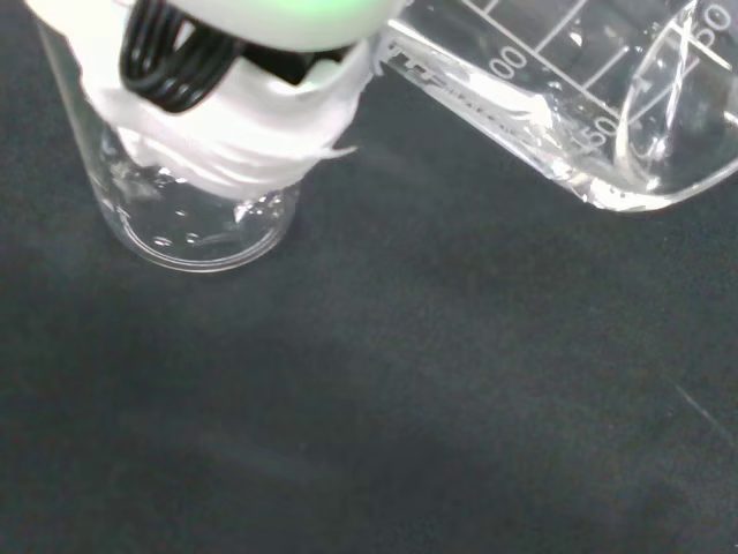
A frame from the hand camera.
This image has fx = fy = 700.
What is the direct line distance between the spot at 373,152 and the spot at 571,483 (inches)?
~5.2 inches
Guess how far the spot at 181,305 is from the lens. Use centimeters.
21.6 centimeters from the camera.
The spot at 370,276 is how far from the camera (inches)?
Somewhere near 9.2 inches.
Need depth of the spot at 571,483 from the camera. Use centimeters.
21.0 centimeters, roughly.
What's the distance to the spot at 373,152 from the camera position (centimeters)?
About 25.8 centimeters from the camera.
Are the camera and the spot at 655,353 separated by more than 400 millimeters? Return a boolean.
False
